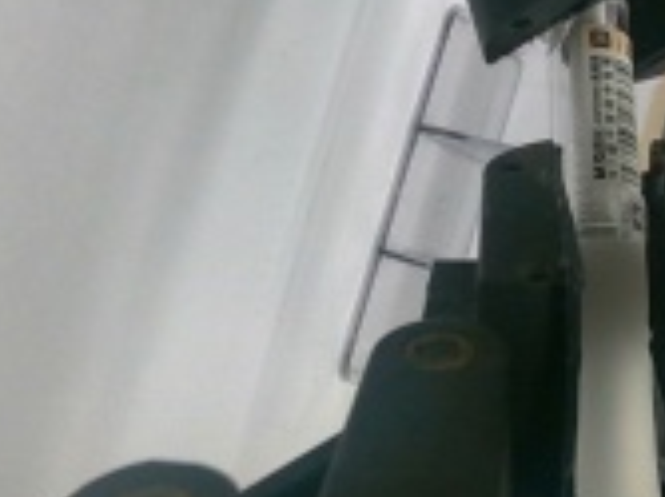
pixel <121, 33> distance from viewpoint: 18.9 cm
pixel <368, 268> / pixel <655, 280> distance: 19.3 cm
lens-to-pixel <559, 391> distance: 7.7 cm
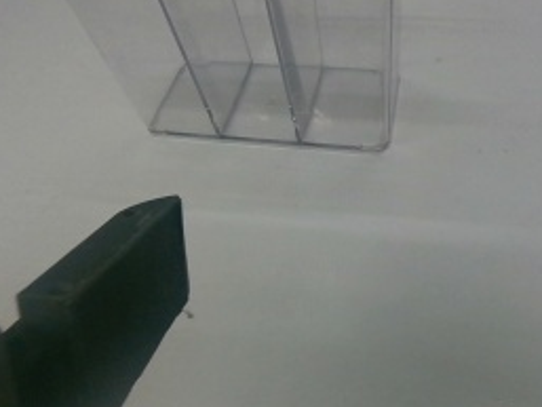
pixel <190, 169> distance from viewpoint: 23.1 cm
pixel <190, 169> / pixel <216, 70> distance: 5.5 cm
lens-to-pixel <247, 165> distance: 22.5 cm
